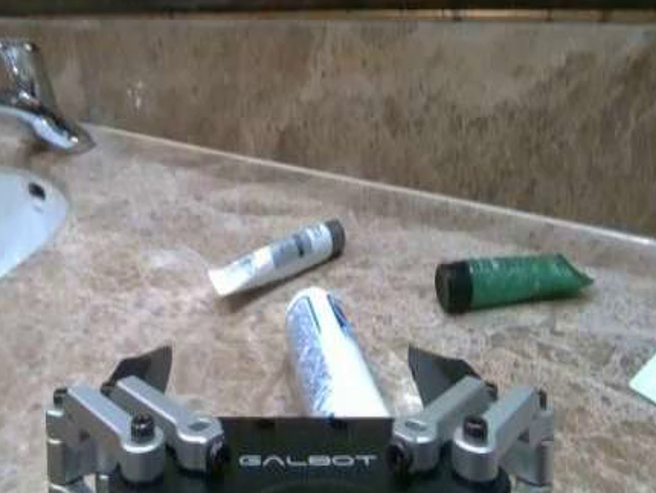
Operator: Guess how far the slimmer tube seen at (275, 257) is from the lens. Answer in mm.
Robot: 385 millimeters
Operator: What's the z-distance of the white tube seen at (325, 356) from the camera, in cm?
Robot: 26.4 centimeters
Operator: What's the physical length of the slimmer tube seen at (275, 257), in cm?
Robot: 11.2 centimeters
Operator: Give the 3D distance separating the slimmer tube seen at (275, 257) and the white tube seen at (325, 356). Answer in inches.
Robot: 5.0 inches
